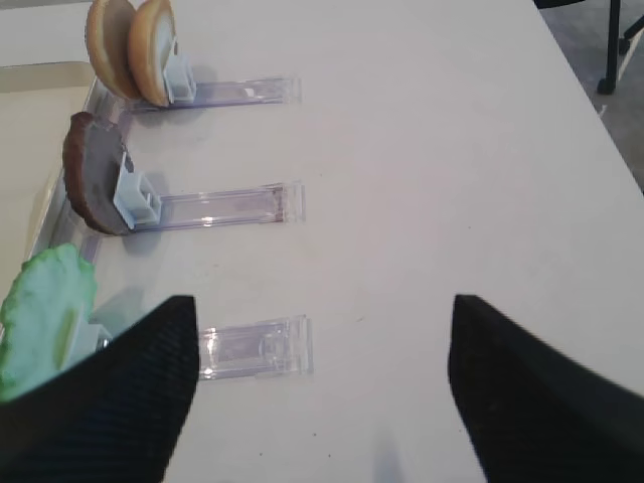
Prompt: Where along the depth axis is the spot at (476, 206), counting from the camera?
Response: about 396 mm

Prompt: Where along the depth axis is the spot at (355, 249), counting from the camera?
Response: about 379 mm

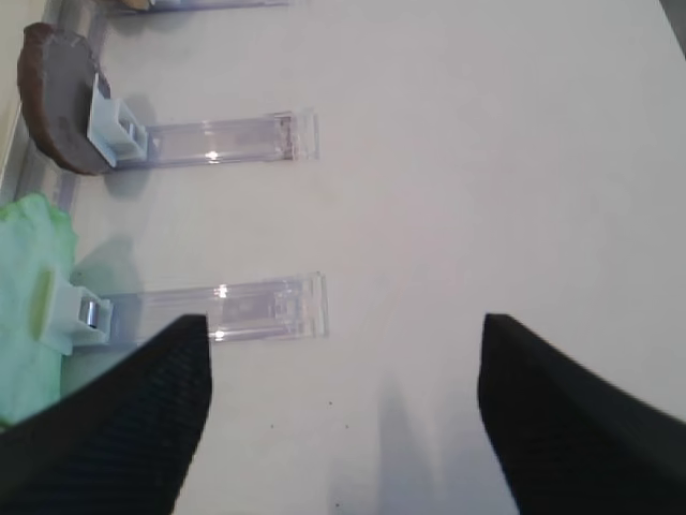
Prompt: Where along the depth axis is the spot at (261, 432), counting from the camera?
Response: about 285 mm

Prompt: Where along the depth axis is the spot at (226, 450), counting from the camera?
Response: about 282 mm

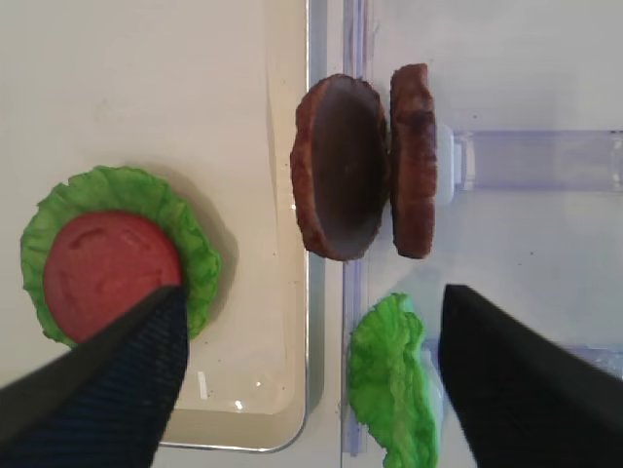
Prompt: Where along the depth axis is the spot at (270, 321), counting from the camera?
Response: about 300 mm

Prompt: Where along the depth axis is the spot at (98, 448), counting from the camera?
Response: about 76 mm

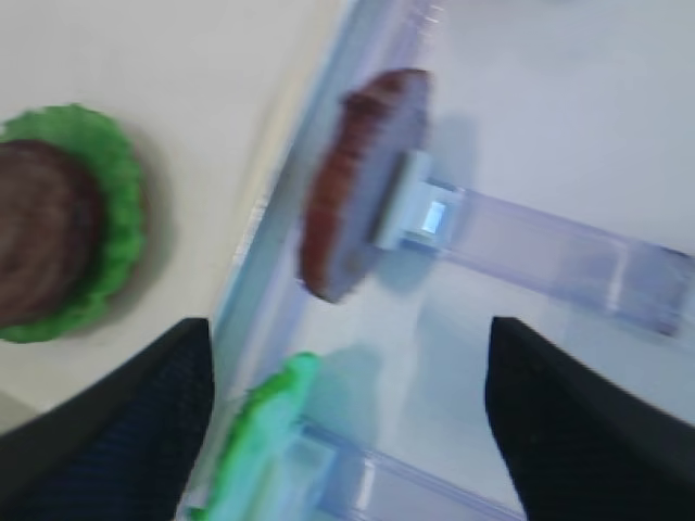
Prompt: Where along the depth axis is the spot at (648, 145), counting from the camera?
Response: about 223 mm

Prompt: Where along the depth axis is the spot at (586, 498), counting from the camera?
Response: about 77 mm

